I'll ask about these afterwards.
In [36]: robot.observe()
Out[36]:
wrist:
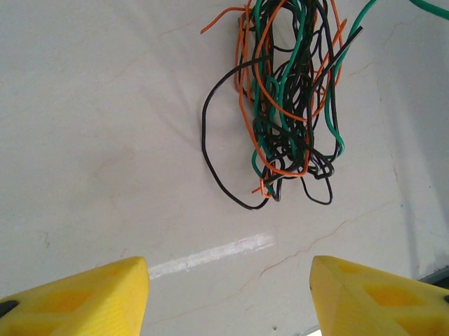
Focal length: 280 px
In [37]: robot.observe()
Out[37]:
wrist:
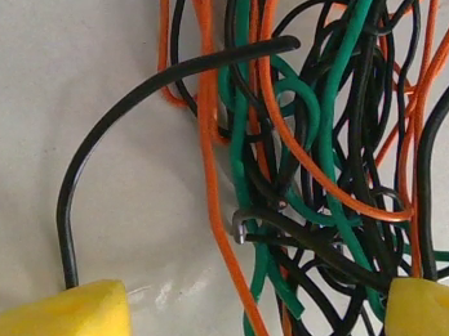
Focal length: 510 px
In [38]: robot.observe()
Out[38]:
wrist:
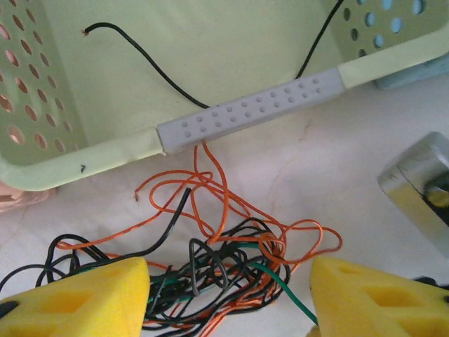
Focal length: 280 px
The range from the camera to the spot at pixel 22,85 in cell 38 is 0.137 m.
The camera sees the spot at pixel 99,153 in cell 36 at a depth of 0.171 m.
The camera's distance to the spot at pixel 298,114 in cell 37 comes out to 0.108 m.
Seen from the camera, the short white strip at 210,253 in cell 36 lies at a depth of 0.200 m.
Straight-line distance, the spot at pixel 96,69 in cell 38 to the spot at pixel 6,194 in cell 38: 0.101 m.
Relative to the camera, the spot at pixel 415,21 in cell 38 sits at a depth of 0.137 m.
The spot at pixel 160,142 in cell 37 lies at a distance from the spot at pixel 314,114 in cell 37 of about 0.037 m.
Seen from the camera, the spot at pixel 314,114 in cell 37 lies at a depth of 0.104 m.
